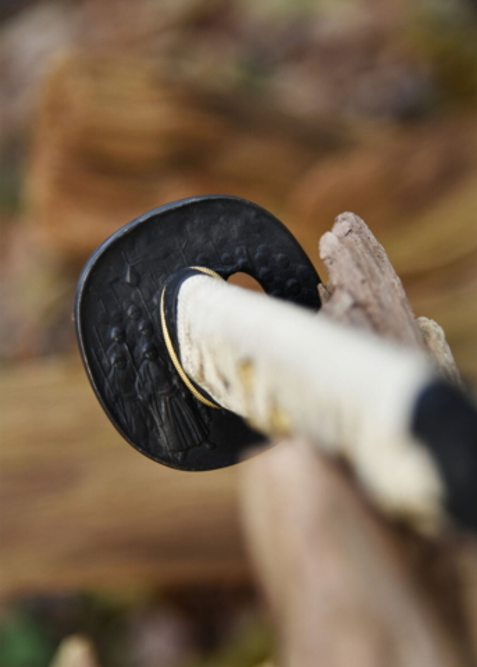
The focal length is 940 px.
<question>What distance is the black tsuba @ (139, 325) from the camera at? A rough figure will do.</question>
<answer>Approx. 31cm</answer>
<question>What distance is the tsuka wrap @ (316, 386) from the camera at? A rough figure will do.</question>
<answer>Approx. 21cm</answer>
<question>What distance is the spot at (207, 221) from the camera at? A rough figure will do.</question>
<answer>Approx. 32cm</answer>
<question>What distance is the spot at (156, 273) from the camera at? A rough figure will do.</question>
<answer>Approx. 31cm</answer>
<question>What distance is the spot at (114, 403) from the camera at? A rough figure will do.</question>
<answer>Approx. 31cm</answer>
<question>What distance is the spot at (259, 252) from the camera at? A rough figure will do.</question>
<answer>Approx. 32cm</answer>
